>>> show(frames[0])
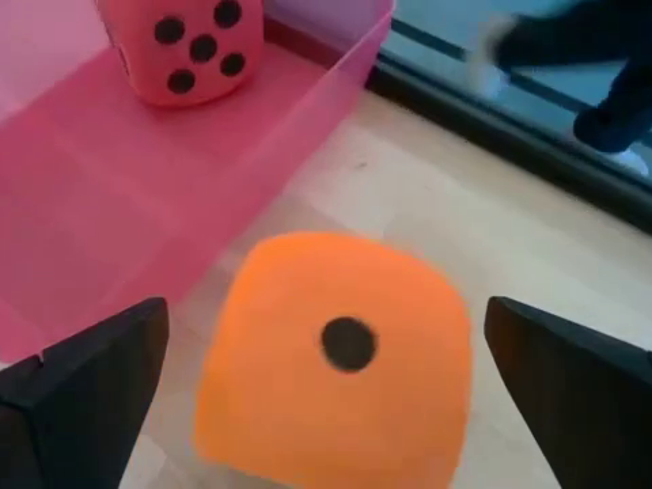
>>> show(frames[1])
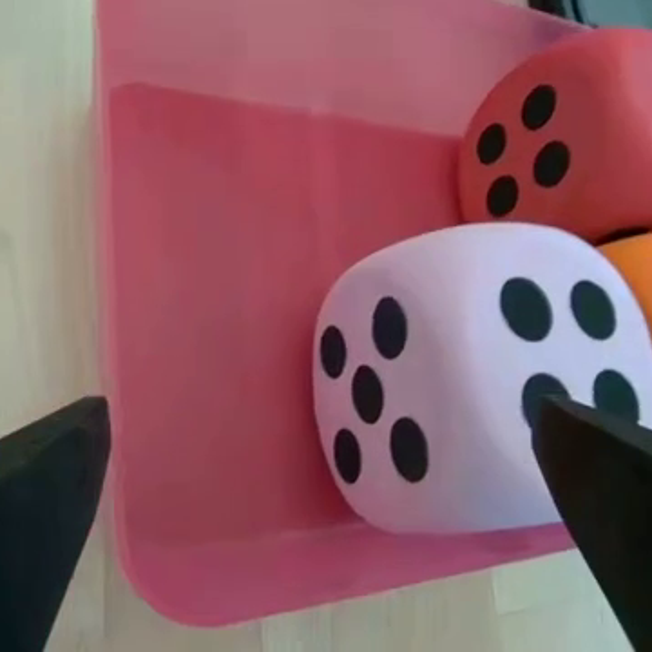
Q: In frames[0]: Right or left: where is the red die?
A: left
